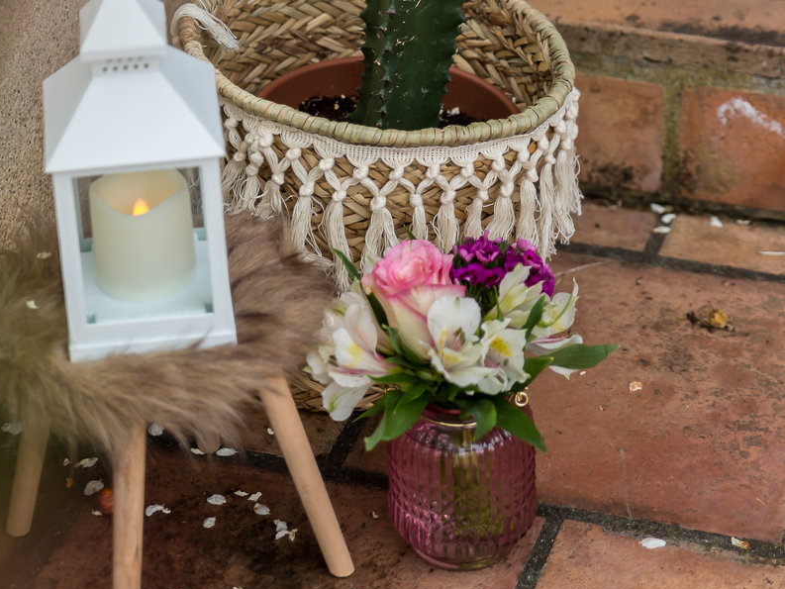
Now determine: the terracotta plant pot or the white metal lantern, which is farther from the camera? the terracotta plant pot
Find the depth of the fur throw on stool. approximately 1.18 meters
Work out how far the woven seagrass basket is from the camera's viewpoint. approximately 1.37 meters
